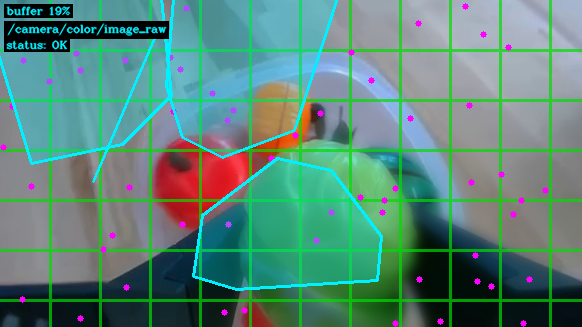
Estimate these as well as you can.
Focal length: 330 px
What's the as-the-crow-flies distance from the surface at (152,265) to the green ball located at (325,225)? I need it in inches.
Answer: 1.5 inches
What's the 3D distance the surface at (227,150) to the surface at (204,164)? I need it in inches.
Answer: They're about 0.6 inches apart.
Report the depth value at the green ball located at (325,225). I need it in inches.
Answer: 3.0 inches, roughly.
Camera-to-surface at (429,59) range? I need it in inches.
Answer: 10.8 inches from the camera.
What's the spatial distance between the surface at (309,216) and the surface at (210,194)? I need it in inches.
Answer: They're about 4.3 inches apart.
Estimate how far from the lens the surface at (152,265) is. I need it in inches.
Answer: The surface at (152,265) sits about 2.6 inches away.
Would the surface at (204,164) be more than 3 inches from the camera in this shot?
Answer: Yes
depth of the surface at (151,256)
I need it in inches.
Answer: About 8.6 inches from the camera.
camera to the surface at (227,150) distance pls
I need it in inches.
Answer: Estimated at 7.4 inches.
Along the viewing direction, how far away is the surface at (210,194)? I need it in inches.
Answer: Estimated at 6.9 inches.
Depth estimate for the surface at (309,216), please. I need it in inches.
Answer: Looks like 3.0 inches.
